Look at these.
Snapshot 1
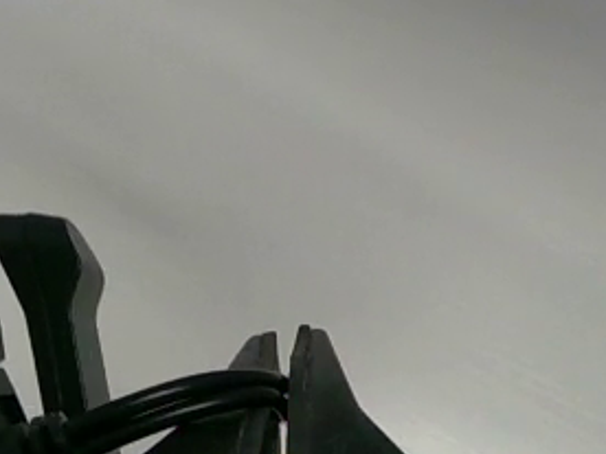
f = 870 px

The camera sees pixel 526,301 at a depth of 437 mm.
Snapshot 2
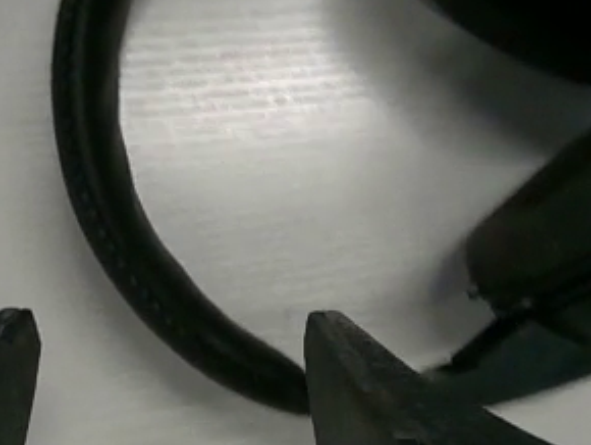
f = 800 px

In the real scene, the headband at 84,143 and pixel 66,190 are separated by 23 mm, point to point.
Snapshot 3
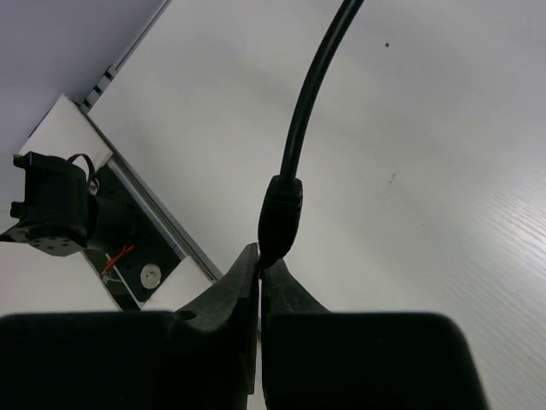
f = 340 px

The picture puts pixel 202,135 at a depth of 422 mm.
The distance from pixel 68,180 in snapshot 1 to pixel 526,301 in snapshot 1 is 239 mm.
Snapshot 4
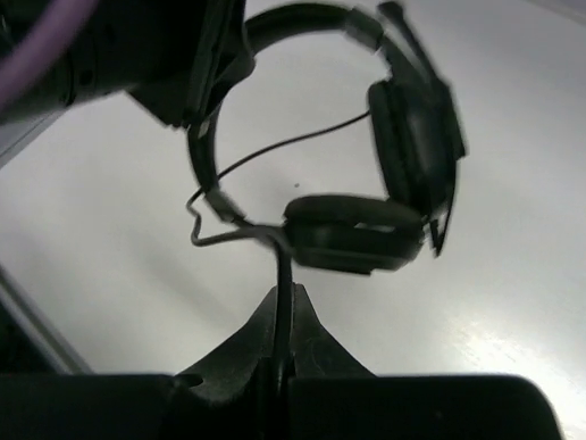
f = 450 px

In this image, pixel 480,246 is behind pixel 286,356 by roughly 372 mm.
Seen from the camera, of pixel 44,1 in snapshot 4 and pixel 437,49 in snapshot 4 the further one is pixel 437,49 in snapshot 4.
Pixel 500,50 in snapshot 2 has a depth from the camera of 237 mm.
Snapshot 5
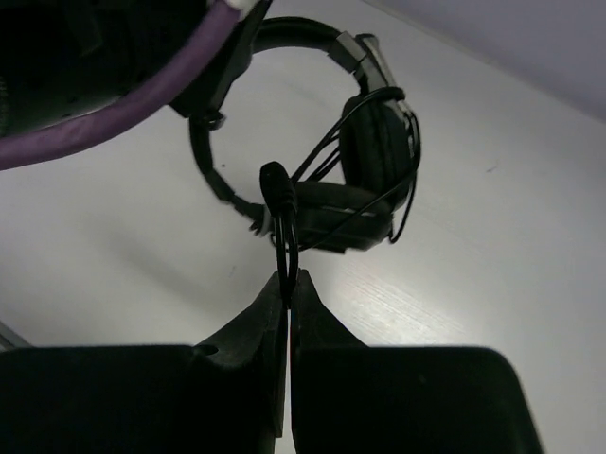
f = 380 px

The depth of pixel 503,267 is 474 mm.
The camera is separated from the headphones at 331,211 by 268 mm.
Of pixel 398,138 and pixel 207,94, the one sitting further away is pixel 398,138.
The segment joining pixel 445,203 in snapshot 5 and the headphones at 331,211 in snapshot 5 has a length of 291 mm.
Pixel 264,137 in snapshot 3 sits 385 mm from the camera.
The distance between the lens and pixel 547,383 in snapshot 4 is 394 mm.
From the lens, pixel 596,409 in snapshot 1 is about 414 mm away.
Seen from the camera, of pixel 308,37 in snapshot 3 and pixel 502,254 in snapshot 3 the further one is pixel 308,37 in snapshot 3.
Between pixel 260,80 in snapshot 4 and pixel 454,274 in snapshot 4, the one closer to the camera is pixel 454,274 in snapshot 4.
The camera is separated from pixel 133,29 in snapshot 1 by 492 mm.
